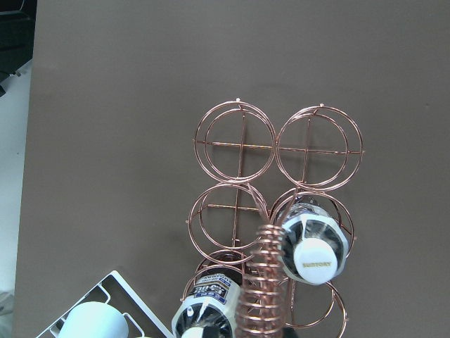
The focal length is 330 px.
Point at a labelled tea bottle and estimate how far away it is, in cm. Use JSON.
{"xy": [316, 244], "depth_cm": 25.7}
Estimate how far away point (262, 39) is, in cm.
45.0
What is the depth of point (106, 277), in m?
0.47
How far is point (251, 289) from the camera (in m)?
0.26
